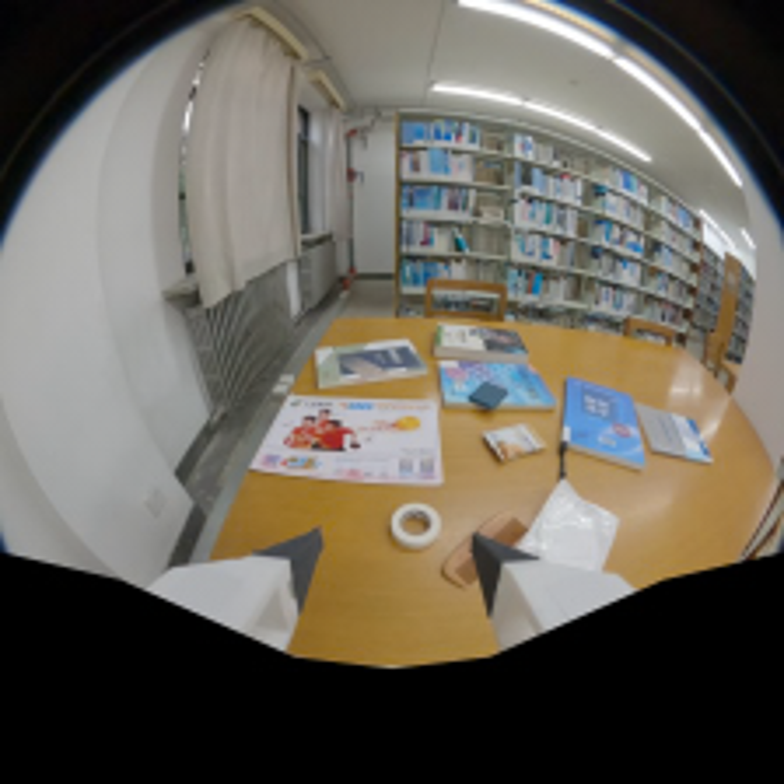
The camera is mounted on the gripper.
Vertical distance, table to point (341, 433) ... 0.000 m
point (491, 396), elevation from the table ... 0.017 m
